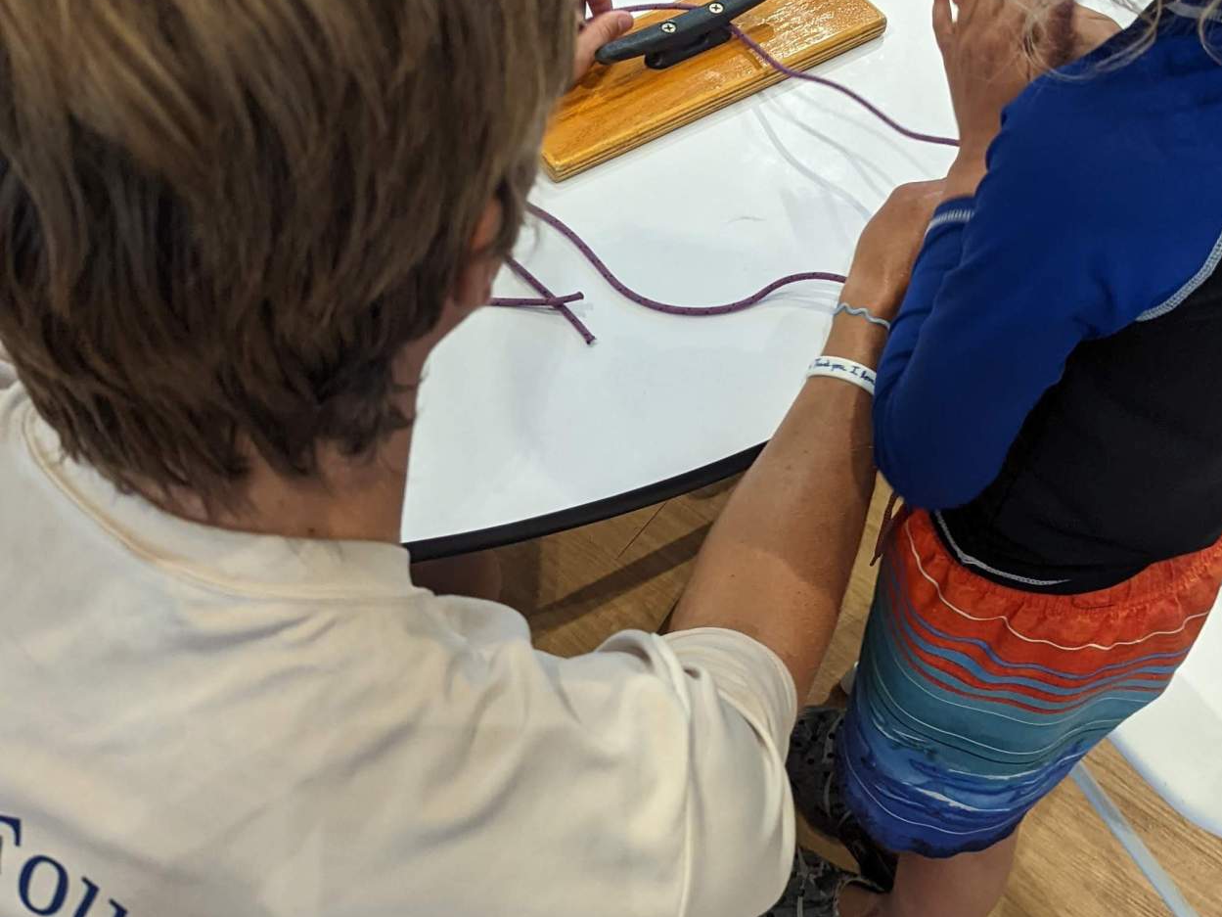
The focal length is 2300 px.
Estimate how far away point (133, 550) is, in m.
1.038
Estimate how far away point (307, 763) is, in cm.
101.4
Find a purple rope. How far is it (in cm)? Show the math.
Pixel: (653, 301)
Edge pixels: (492, 306), (857, 92)
Size in pixels = √((857 − 492)² + (306 − 92)²) = 423 px
Physical size ≈ 27.0 cm
Distance = focal length × physical size / size in pixels = 2300 × 27.0 / 423 = 146.8 cm
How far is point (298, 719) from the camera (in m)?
1.017
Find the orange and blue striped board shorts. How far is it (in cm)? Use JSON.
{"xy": [1003, 684], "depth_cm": 149.9}
